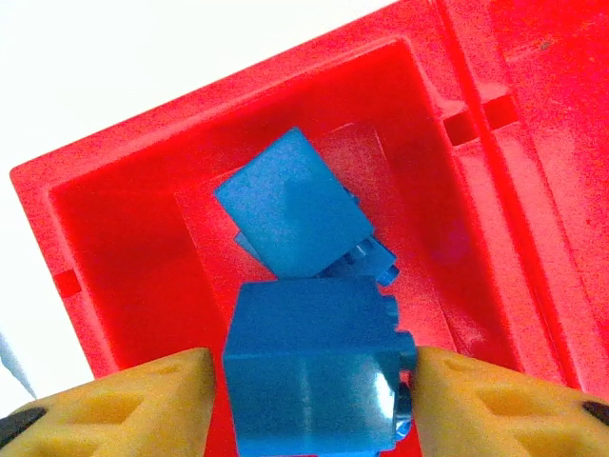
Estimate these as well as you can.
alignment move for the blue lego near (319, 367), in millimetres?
right by 2 / up by 11
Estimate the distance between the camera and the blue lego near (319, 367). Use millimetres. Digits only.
80
